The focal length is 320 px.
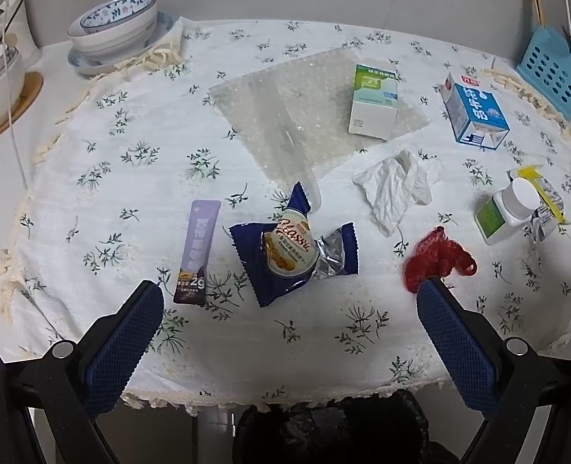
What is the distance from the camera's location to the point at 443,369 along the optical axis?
0.757ft

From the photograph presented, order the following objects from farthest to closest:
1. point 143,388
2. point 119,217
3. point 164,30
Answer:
point 164,30, point 119,217, point 143,388

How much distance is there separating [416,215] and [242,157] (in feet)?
0.62

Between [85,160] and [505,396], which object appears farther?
[85,160]

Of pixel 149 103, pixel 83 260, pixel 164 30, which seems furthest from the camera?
pixel 164 30

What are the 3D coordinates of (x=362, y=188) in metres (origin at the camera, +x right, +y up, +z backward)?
(0.078, 0.043, -0.310)

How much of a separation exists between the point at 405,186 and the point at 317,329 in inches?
5.62

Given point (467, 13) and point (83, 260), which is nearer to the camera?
point (83, 260)

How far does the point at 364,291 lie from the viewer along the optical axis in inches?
10.26

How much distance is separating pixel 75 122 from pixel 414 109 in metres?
0.45

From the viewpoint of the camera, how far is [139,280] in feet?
0.83

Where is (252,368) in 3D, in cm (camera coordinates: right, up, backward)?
(-2.5, -10.6, -22.9)

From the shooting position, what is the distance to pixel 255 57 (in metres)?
0.42

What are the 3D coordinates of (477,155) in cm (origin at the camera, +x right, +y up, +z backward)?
(24.5, 9.1, -34.2)

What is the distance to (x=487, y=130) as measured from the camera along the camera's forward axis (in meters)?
0.33

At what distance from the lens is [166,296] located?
0.820ft

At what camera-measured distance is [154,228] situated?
0.917 feet

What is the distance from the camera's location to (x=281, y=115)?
348 millimetres

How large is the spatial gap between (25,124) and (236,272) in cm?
42.4

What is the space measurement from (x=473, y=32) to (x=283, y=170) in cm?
52.1

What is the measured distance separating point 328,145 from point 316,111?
0.05 meters

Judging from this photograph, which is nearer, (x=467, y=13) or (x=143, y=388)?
(x=143, y=388)

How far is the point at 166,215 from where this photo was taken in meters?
0.29
